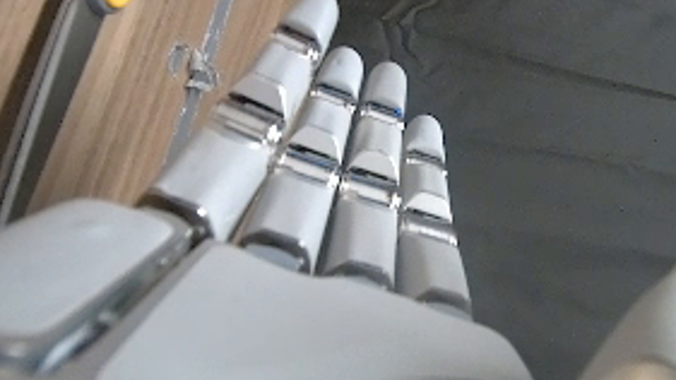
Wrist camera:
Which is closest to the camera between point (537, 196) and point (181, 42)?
point (181, 42)
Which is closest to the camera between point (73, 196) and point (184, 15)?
point (73, 196)
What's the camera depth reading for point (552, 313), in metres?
around 0.523 meters
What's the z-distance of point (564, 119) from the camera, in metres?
around 0.553 meters
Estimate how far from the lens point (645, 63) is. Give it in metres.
around 0.557 meters
